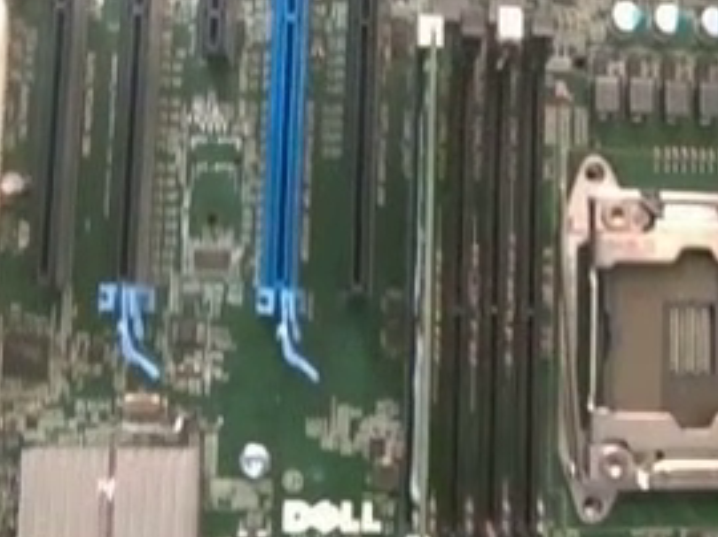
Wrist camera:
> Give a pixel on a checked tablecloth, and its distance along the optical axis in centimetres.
I don't see a checked tablecloth.
> How far is the point at column 208, row 128 from me, looking through this camera? Answer in a sentence.
The point at column 208, row 128 has a depth from the camera of 29.7 centimetres.
> So how far away from us is the processor socket in this picture? Tell me briefly.
The depth of the processor socket is 28.9 centimetres.
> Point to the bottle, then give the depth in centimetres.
I can't answer that: there isn't a bottle in the photo.
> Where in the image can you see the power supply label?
I can't see the power supply label here.
